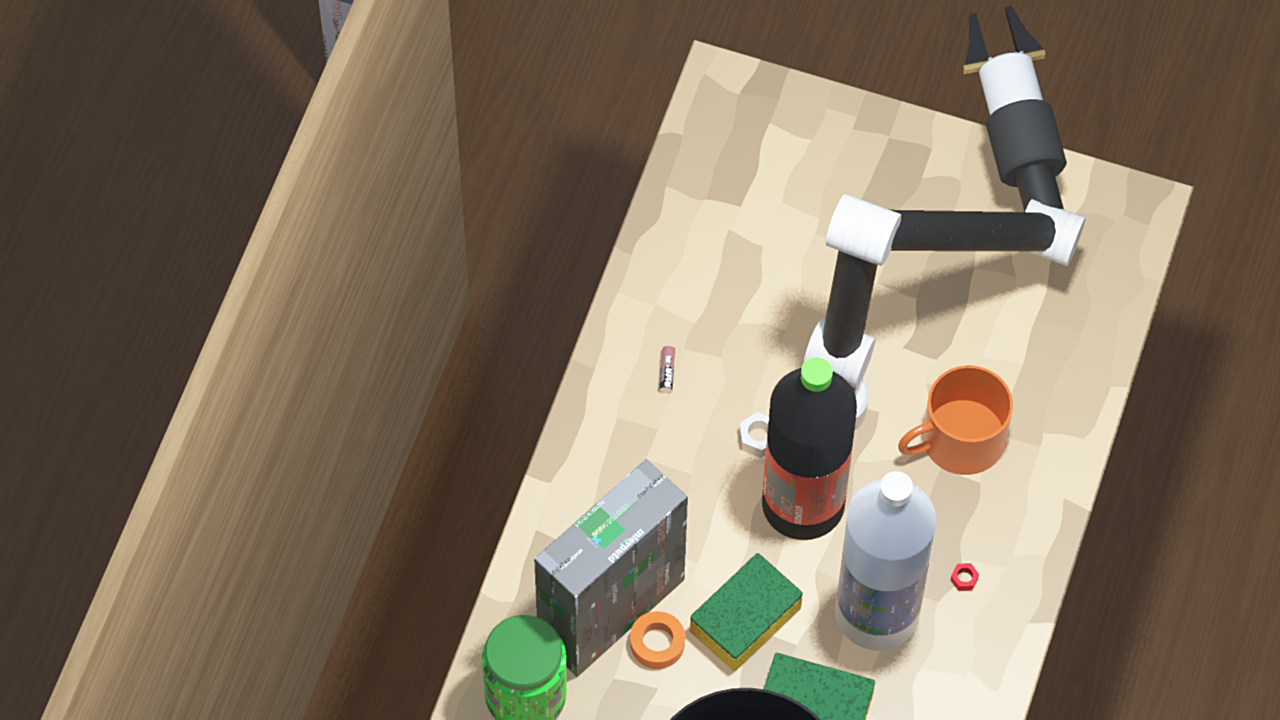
Tell me how far into the scene the bottle near 808,451 sits, measured from the camera. -> Roughly 3.99 m
how far away is the spot at 648,489 from the camera in this shot -> Roughly 3.97 m
Work out how far the mug near 964,421 is from the camera's viewpoint. -> Roughly 4.24 m
I'd like the distance from the camera to the nut near 747,428. -> Roughly 4.22 m
Say how much deeper the spot at 1153,623 sits than the spot at 776,575. -> Roughly 0.95 m
